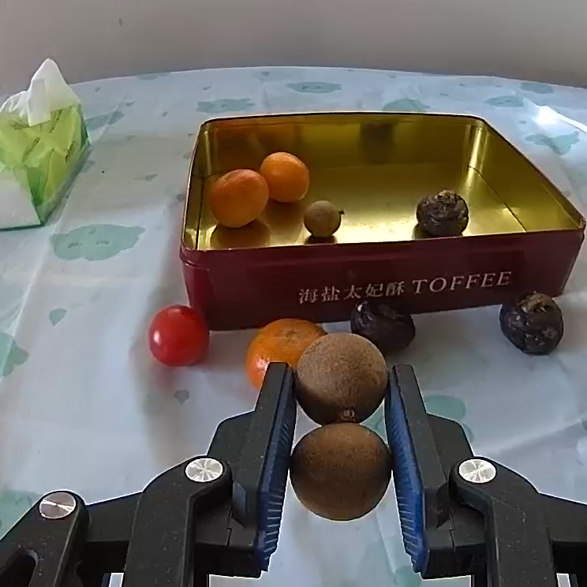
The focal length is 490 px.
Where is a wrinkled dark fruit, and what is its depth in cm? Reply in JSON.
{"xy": [534, 320], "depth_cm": 24.0}
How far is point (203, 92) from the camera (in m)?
0.555
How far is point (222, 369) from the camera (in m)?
0.233
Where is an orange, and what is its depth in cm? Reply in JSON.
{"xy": [280, 342], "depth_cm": 21.0}
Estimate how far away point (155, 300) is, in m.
0.267
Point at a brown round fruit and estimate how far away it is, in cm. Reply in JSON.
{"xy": [342, 466], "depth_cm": 9.5}
